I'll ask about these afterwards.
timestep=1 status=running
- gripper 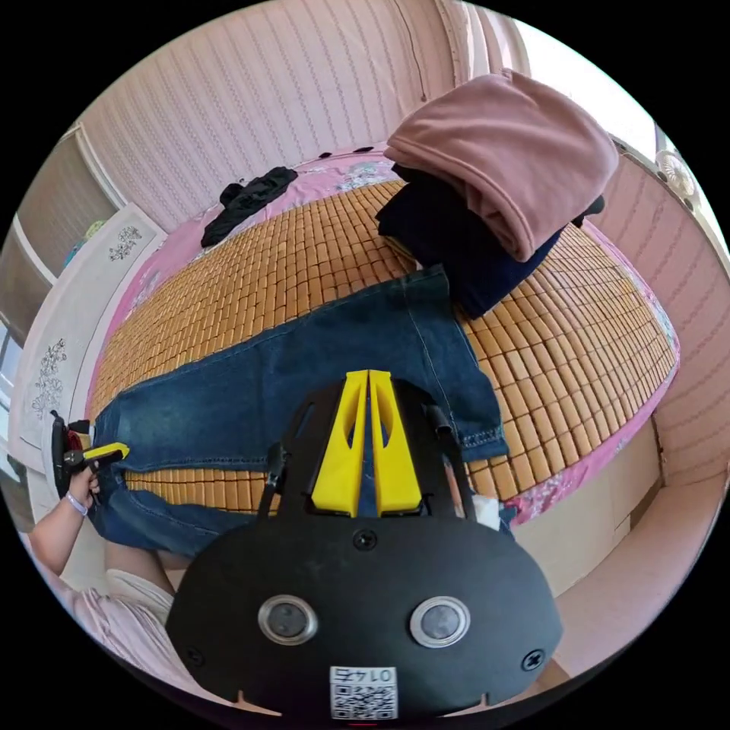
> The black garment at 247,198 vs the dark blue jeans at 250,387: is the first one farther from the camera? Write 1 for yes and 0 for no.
1
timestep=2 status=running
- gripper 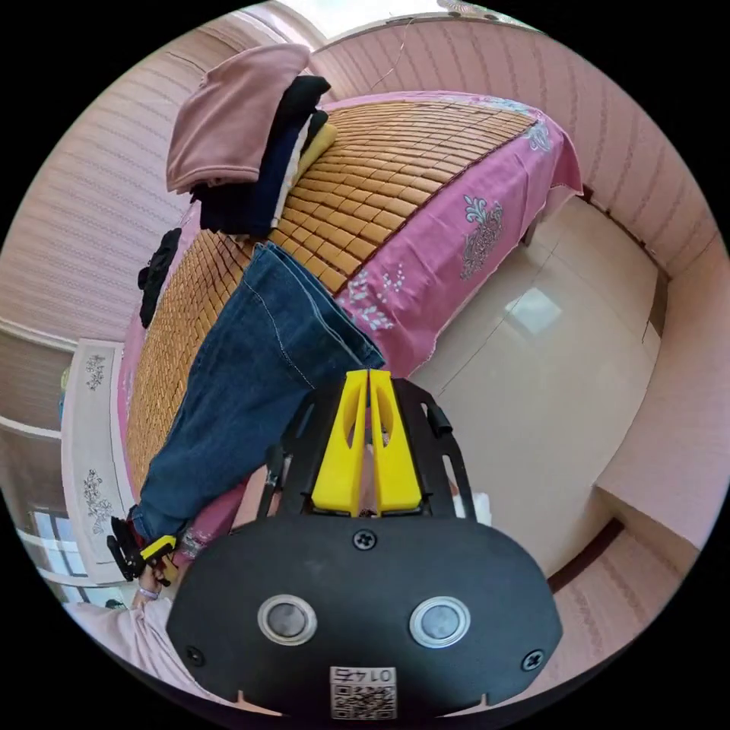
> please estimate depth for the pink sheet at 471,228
The depth is 219 mm.
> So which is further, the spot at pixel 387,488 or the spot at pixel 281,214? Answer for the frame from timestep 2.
The spot at pixel 281,214 is the farther one.
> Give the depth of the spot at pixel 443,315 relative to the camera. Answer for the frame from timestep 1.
It's about 277 mm away.
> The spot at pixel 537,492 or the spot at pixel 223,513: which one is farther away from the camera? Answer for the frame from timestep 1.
The spot at pixel 223,513 is deeper.
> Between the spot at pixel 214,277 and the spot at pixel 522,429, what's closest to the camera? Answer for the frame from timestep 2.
Pretty sure it's the spot at pixel 214,277.
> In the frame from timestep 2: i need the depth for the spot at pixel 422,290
Maybe 243 mm.
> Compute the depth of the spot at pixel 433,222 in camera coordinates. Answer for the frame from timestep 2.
Around 210 mm.
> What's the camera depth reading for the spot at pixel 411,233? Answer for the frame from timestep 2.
Estimated at 214 mm.
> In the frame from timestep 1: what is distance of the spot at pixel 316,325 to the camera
Around 316 mm.
